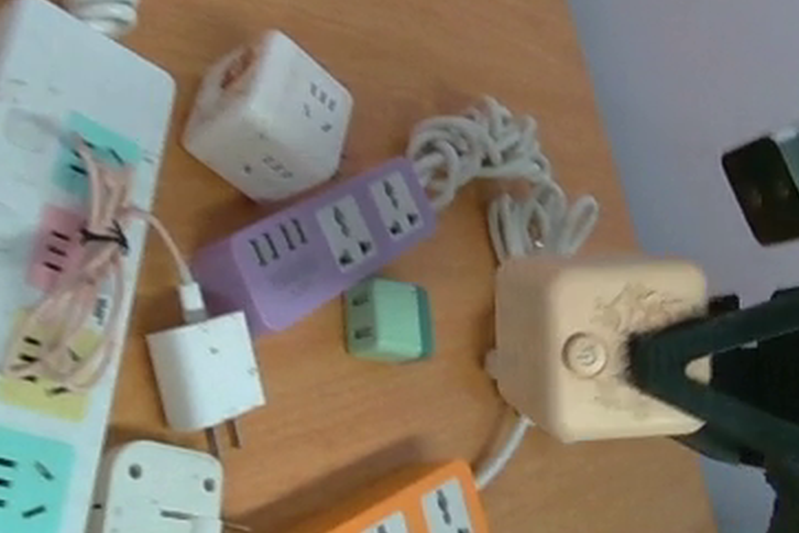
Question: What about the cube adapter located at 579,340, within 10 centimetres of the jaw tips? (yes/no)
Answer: No

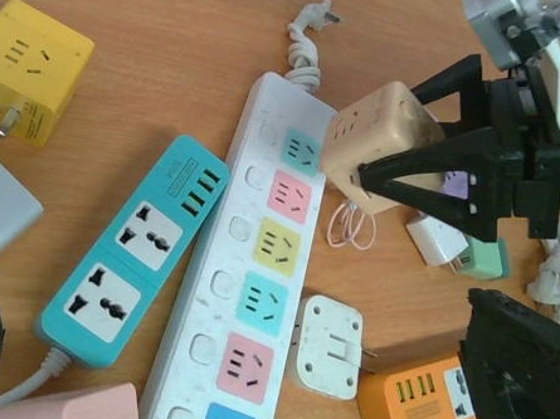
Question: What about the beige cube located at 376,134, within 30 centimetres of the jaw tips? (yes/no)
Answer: Yes

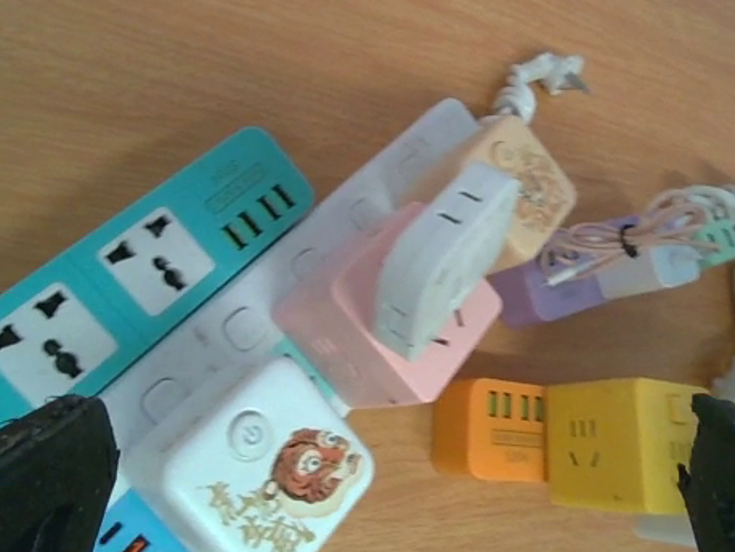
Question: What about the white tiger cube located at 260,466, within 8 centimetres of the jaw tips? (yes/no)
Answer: No

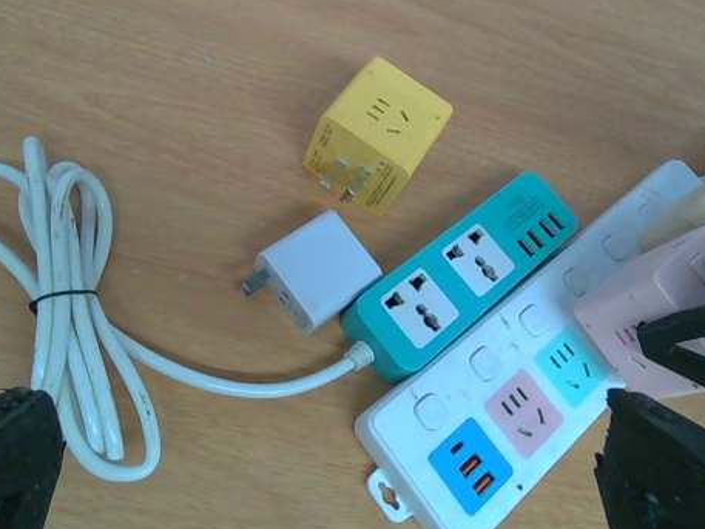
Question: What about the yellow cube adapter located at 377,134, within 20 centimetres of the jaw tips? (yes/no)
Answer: No

